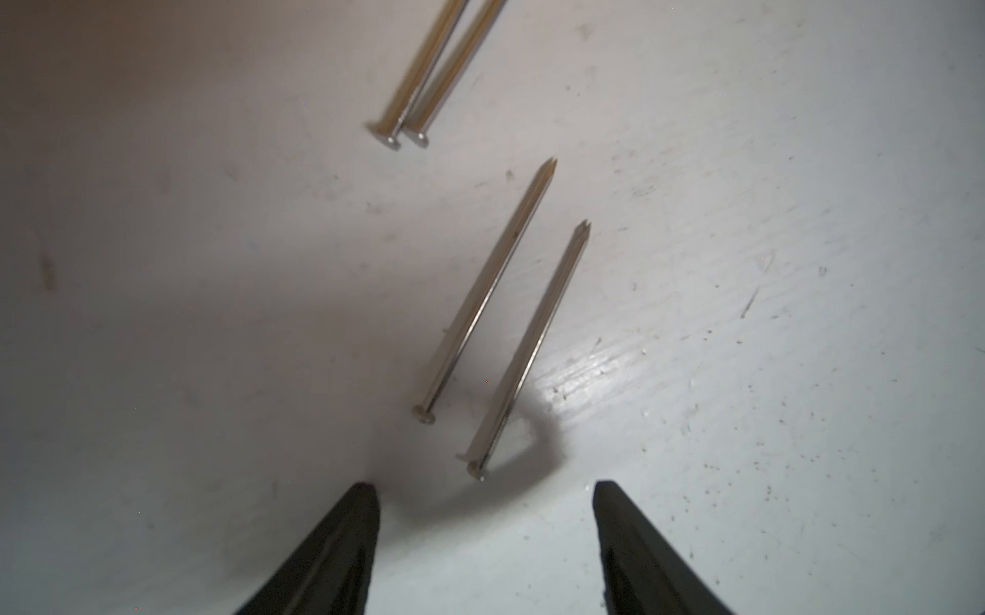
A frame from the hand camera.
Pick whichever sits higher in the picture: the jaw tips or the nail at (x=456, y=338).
The nail at (x=456, y=338).
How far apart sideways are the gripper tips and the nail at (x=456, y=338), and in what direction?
0.3 inches to the left.
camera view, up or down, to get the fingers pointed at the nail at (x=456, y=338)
Up.
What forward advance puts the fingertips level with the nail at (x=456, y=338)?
Approx. 0.8 inches.
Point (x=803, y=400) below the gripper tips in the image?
No.
